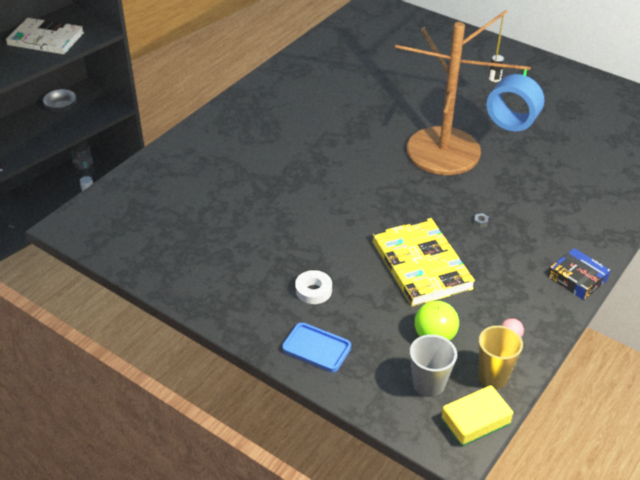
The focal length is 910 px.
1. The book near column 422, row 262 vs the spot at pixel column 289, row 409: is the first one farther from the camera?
no
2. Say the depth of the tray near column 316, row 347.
5.2 ft
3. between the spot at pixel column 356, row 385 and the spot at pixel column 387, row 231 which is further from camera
the spot at pixel column 387, row 231
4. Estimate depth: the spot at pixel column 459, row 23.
5.8 ft
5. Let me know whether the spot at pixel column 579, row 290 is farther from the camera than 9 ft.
no
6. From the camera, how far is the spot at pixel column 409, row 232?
5.8 ft
